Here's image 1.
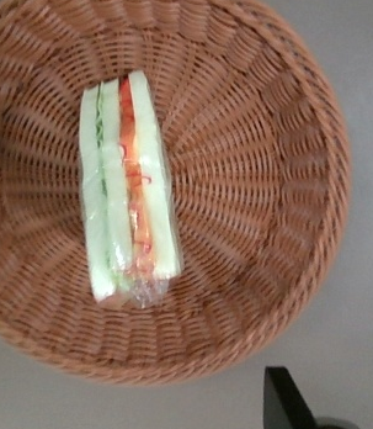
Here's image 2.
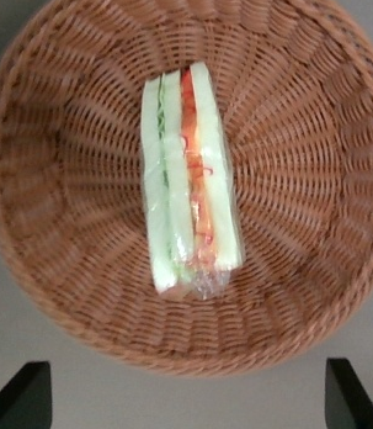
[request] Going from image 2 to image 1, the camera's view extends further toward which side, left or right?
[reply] right
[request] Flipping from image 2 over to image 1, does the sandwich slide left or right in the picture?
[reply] left
